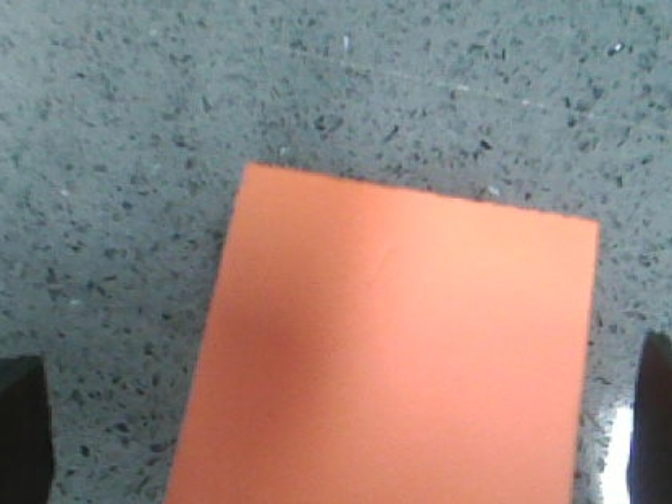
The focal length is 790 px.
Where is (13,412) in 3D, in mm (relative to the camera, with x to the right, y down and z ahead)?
(-35, 17, 87)

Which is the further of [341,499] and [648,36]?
[648,36]

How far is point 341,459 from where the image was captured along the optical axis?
0.12 meters

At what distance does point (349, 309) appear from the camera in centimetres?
12.7

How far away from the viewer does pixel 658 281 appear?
18.2 cm

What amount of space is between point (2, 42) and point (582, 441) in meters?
0.18

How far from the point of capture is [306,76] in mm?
201

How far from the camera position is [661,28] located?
0.20 m

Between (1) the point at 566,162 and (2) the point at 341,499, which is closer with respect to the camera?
(2) the point at 341,499

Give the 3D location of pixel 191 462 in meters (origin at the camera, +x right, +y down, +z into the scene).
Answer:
(-0.022, 0.032, 0.124)

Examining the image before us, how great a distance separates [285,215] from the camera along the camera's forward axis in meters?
0.13

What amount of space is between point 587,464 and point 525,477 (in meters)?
0.06

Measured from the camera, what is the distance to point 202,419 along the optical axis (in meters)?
0.12

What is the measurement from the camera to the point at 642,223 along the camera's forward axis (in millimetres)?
185

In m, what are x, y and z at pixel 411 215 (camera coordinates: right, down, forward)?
(0.012, -0.006, 0.129)

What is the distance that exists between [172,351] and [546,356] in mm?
98

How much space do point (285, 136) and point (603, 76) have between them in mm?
80

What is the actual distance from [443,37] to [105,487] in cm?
13.5

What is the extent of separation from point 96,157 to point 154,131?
0.053ft

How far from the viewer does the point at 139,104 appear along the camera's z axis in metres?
0.20

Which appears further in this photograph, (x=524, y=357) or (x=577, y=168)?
(x=577, y=168)
